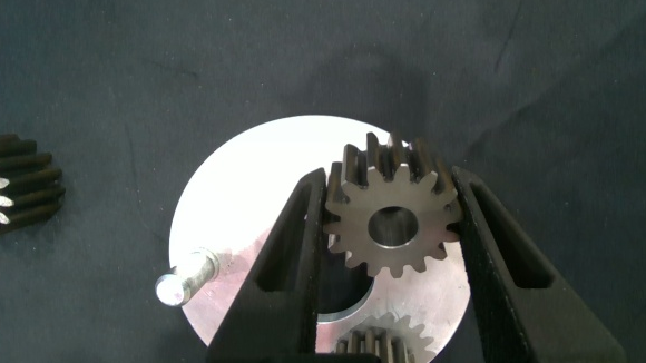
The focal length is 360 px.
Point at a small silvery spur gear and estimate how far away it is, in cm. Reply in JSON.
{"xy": [391, 194], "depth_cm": 10.0}
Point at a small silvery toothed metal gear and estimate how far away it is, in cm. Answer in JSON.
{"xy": [28, 190], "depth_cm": 15.2}
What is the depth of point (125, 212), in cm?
16.8
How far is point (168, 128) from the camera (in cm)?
15.7
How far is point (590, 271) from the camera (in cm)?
16.2
